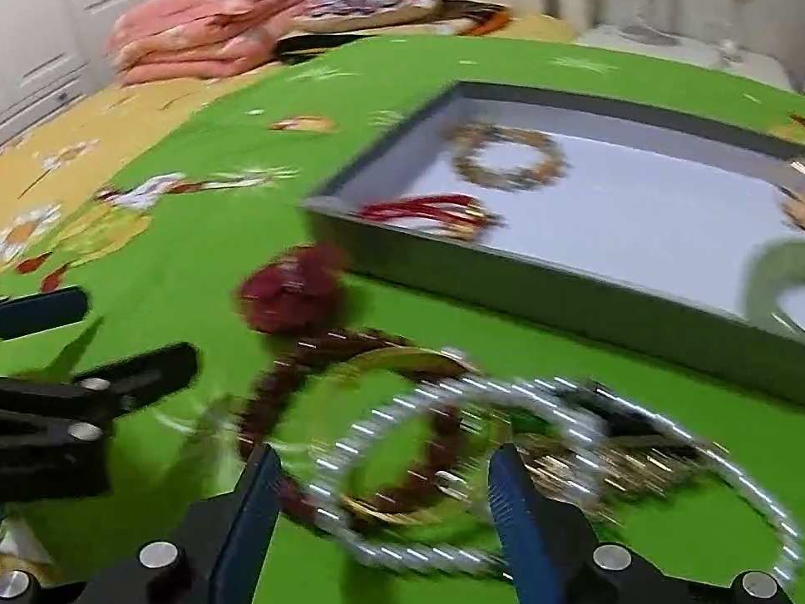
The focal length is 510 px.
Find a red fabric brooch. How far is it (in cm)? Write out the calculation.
Position in the image: (294, 295)
Edge pixels: (238, 296), (340, 284)
Size in the image = √((340 - 238)² + (296 - 284)²) = 103 px
Physical size ≈ 4.3 cm
Depth = focal length · physical size / size in the image = 510 · 4.3 / 103 = 21.3 cm
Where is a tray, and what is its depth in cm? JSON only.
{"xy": [640, 250], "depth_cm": 21.0}
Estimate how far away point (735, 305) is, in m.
0.177
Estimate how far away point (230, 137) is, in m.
0.393
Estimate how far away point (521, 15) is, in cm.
114.8
